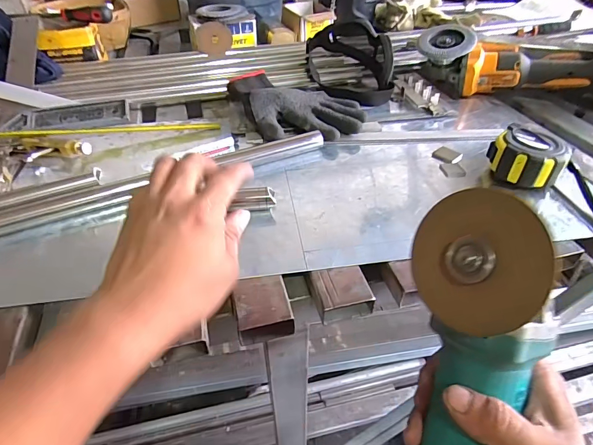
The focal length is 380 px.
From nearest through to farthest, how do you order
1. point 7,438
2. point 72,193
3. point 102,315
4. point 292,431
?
point 7,438, point 102,315, point 72,193, point 292,431

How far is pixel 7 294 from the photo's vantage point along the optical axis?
0.349 meters

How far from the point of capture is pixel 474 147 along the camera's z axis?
524 millimetres

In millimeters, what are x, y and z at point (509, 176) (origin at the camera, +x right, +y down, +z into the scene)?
(254, -54, 449)

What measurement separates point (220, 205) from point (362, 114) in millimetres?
338

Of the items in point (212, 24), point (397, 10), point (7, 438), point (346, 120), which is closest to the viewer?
point (7, 438)

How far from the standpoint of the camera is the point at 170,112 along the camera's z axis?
0.624 m

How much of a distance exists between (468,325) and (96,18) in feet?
2.630

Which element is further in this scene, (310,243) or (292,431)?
(292,431)

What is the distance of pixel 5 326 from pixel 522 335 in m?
0.397

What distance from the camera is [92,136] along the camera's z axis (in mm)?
556

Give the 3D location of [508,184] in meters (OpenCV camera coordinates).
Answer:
(0.257, -0.046, 0.455)

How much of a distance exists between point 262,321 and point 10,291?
241mm

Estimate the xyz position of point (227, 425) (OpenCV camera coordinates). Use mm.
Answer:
(-163, 480, 889)

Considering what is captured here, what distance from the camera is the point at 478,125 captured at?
58.9cm

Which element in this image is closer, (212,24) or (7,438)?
(7,438)

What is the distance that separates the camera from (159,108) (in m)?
0.628

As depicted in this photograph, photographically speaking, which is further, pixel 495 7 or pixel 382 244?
pixel 495 7

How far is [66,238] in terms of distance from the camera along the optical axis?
0.404 meters

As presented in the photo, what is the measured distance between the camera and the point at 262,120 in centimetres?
53.9

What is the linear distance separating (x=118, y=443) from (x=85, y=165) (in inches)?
27.92

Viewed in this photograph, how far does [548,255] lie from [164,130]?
0.527 m

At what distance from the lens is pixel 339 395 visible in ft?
3.083
